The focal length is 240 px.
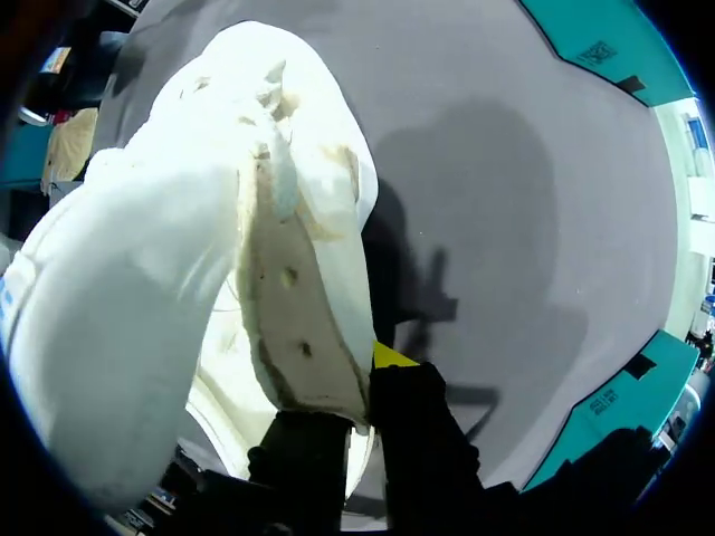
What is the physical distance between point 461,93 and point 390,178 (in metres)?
0.085

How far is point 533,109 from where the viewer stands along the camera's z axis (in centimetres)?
12.1

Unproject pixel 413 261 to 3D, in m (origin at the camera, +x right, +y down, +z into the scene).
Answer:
(0.032, 0.003, 0.145)

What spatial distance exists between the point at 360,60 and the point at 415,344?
20.4 centimetres

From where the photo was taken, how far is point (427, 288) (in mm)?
147

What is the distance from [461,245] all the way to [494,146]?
7.3cm

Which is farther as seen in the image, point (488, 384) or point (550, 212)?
point (488, 384)

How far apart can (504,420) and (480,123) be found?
26.5 cm

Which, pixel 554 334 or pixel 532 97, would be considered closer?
pixel 532 97

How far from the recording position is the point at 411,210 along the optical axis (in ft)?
0.459

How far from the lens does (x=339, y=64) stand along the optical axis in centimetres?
12.6

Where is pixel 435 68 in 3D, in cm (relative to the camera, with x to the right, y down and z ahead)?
(5.1, -13.3, 12.3)

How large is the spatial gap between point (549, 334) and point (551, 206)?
0.107 m

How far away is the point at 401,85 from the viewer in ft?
0.416

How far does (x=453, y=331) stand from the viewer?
15.1 centimetres

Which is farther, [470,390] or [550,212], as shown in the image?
[470,390]

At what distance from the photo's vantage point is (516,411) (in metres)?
0.161

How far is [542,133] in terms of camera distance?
12.4 centimetres

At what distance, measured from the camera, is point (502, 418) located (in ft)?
0.534

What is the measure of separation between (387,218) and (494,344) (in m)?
0.124

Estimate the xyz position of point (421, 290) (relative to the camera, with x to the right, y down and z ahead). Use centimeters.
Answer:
(3.8, 2.2, 14.8)
